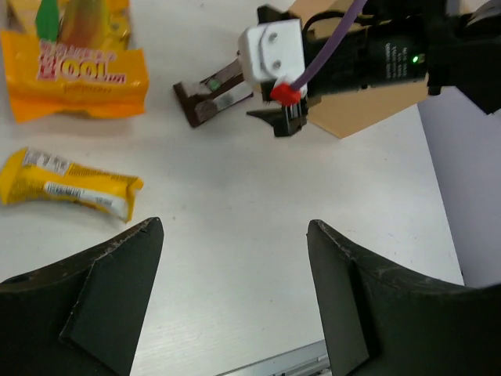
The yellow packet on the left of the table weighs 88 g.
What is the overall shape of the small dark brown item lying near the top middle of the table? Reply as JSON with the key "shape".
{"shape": "rectangular"}
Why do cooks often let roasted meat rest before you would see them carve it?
Resting helps the meat hold on to its juices when it is cut.
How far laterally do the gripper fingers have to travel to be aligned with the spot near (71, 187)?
16.2 cm left
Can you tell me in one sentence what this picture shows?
A white tabletop holds some brightly coloured packages and a small dark object, with a black-and-white robotic device with a purple cable above it and two dark gripper fingers in the foreground.
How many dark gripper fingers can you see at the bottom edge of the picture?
There are two dark gripper fingers at the bottom edge.
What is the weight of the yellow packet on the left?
The yellow packet on the left weighs 88 g.
